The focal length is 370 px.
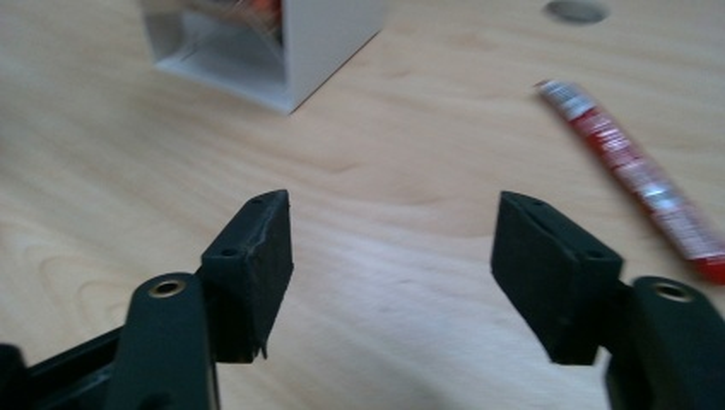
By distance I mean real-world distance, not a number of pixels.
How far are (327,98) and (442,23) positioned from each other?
0.137 m

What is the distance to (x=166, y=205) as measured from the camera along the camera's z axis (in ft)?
0.663

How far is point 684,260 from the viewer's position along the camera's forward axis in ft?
0.549

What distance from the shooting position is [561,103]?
23.0cm

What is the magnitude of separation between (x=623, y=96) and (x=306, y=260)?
232mm

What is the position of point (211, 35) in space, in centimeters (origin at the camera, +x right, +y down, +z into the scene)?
(-12.7, -14.3, 31.1)

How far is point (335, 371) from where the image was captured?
0.145m

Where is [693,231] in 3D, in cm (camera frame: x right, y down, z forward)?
(14.8, 1.2, 16.5)

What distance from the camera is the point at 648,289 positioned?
6.5 centimetres

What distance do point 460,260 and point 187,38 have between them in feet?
0.912

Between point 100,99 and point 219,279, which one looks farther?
point 100,99

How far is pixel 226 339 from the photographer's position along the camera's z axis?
0.073m

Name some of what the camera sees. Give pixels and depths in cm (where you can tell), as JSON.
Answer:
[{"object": "round grey grommet", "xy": [577, 9]}, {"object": "red stick packet", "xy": [633, 168], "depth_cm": 18.9}, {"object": "white two-tier box", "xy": [281, 43], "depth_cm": 22.3}]

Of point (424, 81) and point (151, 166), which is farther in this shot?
point (424, 81)

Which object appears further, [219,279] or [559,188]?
[559,188]

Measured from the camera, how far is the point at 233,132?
0.780 ft

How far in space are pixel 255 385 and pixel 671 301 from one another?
13.5 cm

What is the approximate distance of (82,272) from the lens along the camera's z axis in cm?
17.8
